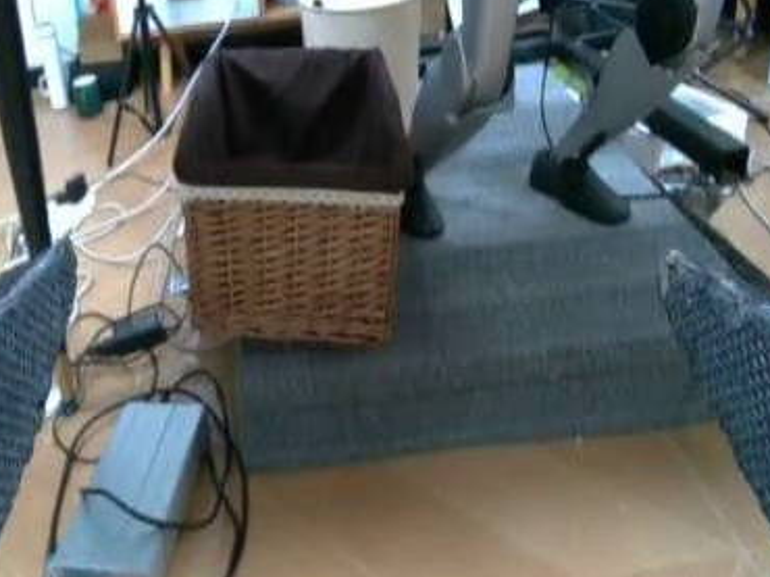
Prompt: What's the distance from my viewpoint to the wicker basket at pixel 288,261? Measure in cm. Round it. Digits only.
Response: 95

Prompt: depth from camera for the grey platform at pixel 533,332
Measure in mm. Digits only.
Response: 981

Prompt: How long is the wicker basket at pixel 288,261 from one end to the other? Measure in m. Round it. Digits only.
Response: 0.29

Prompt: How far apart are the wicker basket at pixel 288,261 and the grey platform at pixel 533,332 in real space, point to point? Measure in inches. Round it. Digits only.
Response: 14

